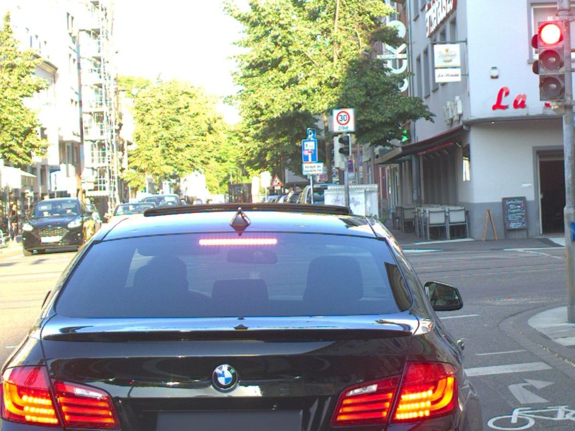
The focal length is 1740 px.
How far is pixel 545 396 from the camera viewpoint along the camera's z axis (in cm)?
1218

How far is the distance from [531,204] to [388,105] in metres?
5.58

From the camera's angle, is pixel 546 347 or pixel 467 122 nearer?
pixel 546 347

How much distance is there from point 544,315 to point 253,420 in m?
14.4

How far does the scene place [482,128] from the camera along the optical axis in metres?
46.9

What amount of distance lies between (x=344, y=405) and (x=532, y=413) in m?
6.03

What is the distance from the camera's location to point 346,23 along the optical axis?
50.9 metres

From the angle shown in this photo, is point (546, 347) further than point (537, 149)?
No

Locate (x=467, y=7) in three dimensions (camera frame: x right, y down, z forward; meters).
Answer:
(5.12, -5.89, 49.35)

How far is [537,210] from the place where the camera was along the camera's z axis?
4655cm

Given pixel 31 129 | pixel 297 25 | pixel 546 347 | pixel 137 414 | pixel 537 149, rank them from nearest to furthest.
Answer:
pixel 137 414
pixel 546 347
pixel 537 149
pixel 297 25
pixel 31 129

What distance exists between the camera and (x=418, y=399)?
5755 mm

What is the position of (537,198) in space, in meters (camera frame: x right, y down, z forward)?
(6.75, -0.44, 46.64)

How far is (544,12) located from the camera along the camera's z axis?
4664 centimetres

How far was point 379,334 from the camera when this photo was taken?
5636 millimetres

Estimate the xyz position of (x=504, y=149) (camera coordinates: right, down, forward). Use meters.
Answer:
(5.85, -1.76, 46.73)

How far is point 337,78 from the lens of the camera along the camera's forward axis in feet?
165

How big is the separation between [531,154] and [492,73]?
2409 mm

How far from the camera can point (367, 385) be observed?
5689 mm

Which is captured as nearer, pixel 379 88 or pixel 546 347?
pixel 546 347

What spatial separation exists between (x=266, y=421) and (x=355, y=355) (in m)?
0.37

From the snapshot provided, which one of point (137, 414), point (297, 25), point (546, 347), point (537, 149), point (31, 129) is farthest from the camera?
point (31, 129)

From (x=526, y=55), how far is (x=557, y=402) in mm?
35553
